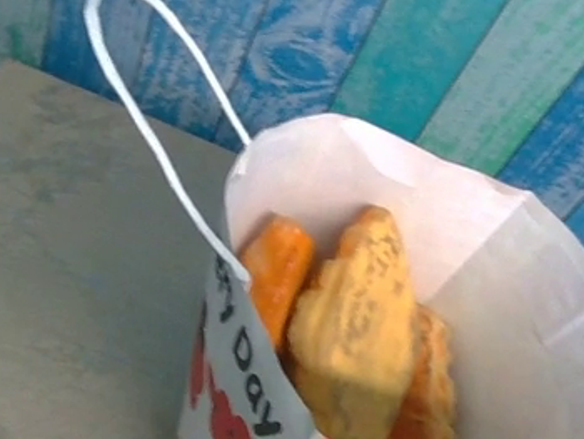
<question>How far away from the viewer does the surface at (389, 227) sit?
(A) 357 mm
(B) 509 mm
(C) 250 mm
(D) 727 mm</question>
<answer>(A)</answer>
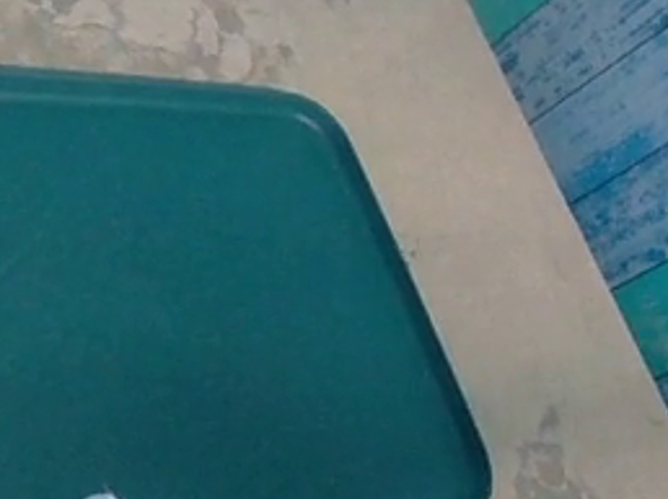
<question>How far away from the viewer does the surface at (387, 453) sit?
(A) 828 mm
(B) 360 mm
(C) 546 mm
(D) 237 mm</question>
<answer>(C)</answer>
